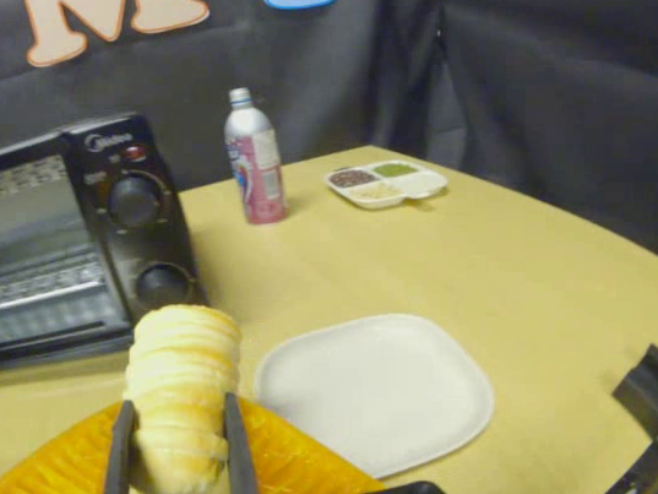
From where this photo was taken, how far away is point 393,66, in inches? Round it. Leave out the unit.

31

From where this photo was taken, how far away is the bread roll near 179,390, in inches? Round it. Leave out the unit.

5

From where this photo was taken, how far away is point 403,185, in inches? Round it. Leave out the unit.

23

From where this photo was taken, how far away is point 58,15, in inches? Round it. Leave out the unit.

19

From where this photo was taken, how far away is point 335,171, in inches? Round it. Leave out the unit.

26

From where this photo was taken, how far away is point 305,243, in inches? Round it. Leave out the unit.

19

